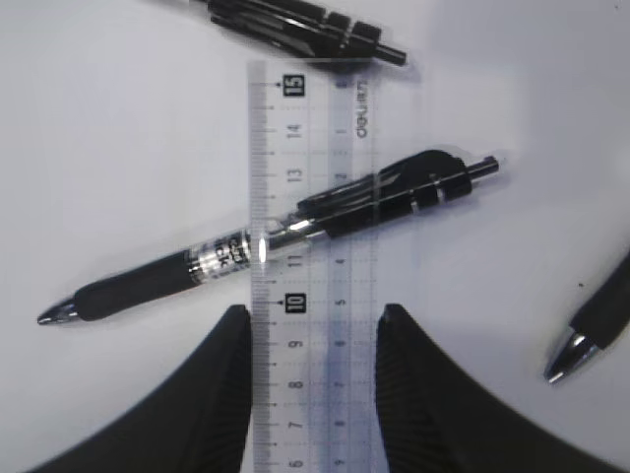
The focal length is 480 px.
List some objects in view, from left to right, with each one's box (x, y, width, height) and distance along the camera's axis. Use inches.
- black pen: [37, 151, 462, 174]; 5.4 in
- black pen: [198, 0, 209, 66]; 5.5 in
- black pen: [544, 252, 86, 132]; 5.3 in

